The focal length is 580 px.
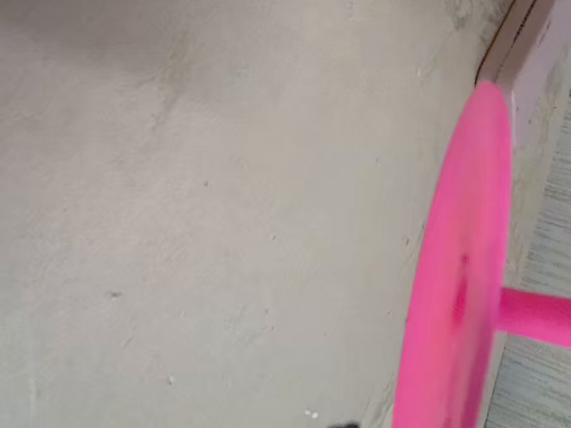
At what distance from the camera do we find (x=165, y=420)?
0.709 ft

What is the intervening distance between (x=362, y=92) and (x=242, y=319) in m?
0.099

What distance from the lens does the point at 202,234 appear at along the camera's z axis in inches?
7.99

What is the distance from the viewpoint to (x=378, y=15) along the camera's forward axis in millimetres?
249

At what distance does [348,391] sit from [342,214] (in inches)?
4.10

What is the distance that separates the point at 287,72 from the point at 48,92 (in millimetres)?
83

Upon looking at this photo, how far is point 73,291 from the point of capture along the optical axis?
17.2 cm

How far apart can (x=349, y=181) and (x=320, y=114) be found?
43mm

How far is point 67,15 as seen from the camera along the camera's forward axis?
14.6cm

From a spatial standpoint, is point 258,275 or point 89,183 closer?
point 89,183

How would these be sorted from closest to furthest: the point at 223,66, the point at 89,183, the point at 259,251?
1. the point at 89,183
2. the point at 223,66
3. the point at 259,251

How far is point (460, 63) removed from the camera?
340mm

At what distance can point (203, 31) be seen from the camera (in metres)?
0.177

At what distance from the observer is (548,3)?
1.234 feet

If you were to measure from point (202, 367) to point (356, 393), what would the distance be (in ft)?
0.457

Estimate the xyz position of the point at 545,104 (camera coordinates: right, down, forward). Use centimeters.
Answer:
(27.1, -10.7, 56.8)

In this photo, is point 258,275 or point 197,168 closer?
point 197,168

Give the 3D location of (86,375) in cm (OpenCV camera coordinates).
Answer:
(-4.8, 3.8, 18.4)

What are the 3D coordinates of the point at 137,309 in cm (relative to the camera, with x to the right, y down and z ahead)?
(-3.8, 2.4, 19.1)

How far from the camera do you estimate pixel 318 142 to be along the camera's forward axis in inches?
9.39

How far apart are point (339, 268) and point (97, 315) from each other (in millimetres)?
126

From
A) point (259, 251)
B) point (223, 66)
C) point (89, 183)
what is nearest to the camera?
point (89, 183)
